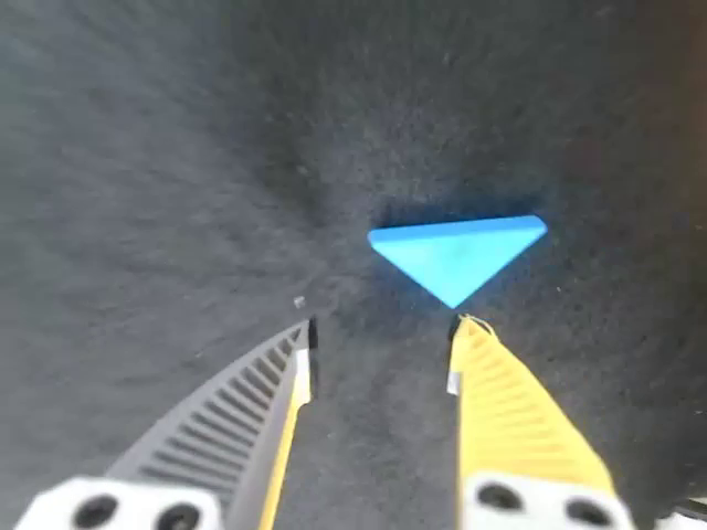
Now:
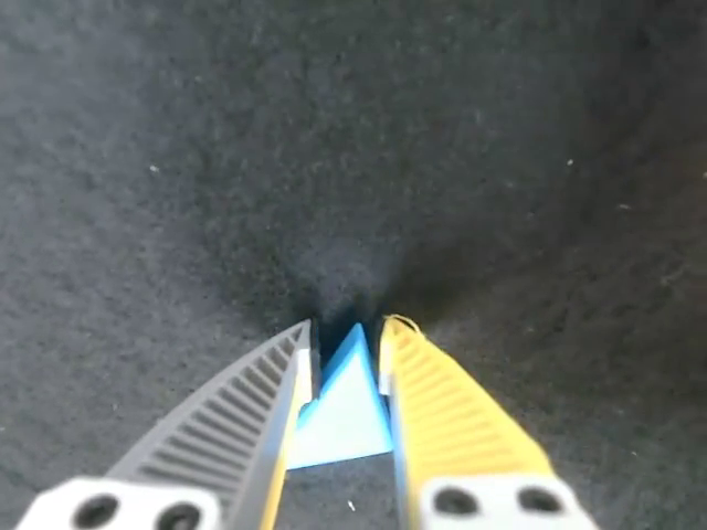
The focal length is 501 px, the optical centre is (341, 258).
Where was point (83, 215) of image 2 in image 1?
out of view
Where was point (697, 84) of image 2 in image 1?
out of view
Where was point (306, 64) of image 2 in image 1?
out of view
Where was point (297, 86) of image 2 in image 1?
out of view
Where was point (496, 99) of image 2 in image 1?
out of view
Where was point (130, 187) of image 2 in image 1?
out of view
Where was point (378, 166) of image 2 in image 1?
out of view
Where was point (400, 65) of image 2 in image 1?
out of view
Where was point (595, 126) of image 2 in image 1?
out of view
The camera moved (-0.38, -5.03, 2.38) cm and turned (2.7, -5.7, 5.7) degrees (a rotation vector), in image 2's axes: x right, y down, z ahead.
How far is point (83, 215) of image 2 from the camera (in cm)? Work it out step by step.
Match in image 1: out of view, so can't triangulate
Estimated depth ≈ 9.3 cm
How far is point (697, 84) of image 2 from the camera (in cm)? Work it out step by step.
Match in image 1: out of view, so can't triangulate
Estimated depth ≈ 8.8 cm
